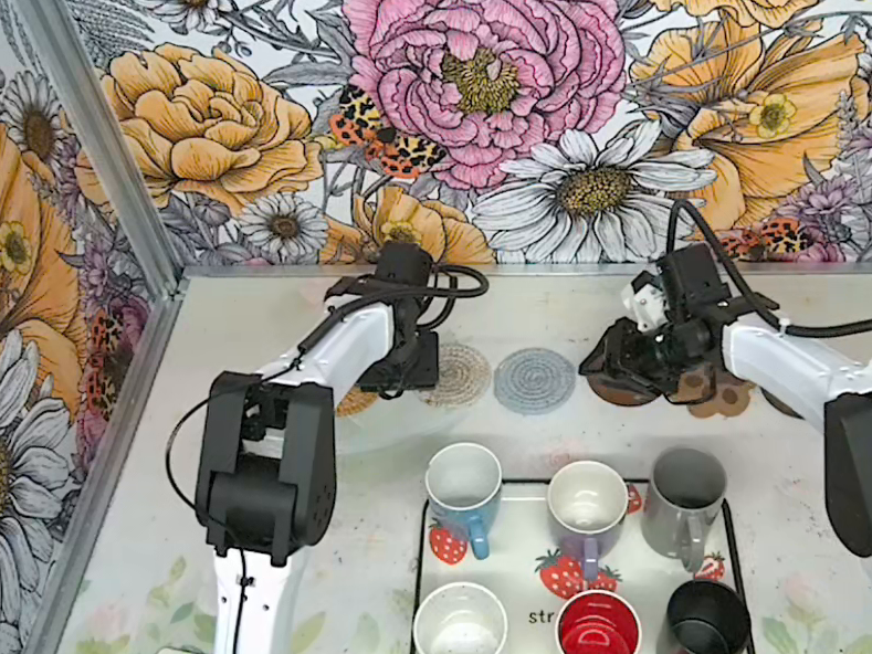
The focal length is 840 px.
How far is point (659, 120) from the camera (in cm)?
109.6
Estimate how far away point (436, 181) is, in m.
1.172
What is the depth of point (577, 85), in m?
1.056
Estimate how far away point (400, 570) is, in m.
0.945
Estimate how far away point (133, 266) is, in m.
1.204
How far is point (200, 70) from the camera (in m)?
1.039
